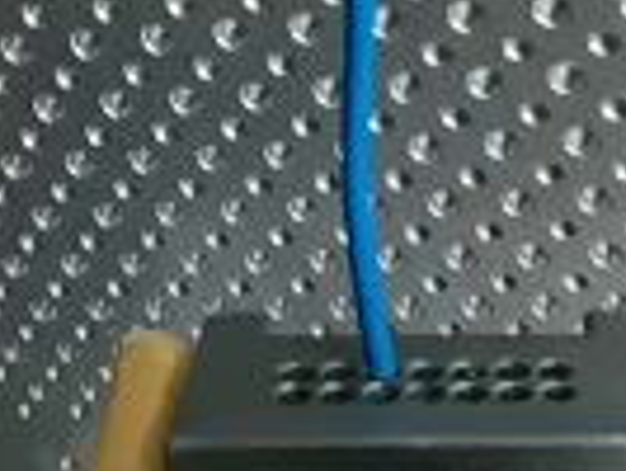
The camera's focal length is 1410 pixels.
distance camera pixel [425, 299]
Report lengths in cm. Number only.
39.9

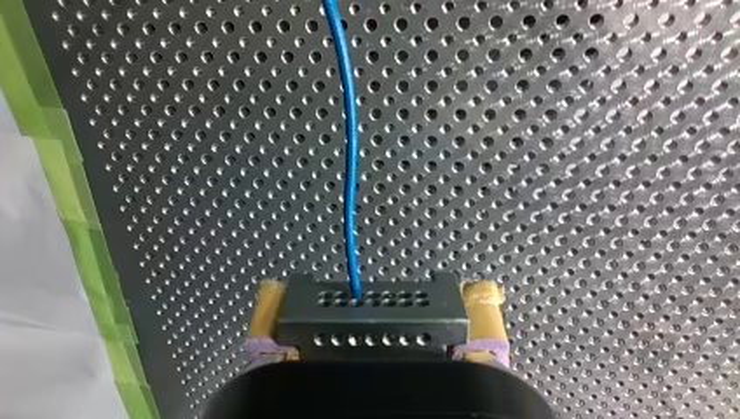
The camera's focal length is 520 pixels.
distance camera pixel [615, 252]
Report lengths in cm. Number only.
40.6

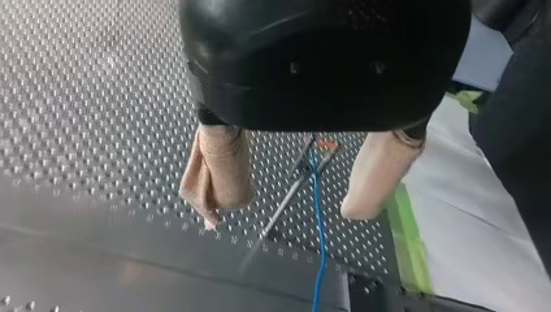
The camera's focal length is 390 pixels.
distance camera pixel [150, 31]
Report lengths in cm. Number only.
71.1

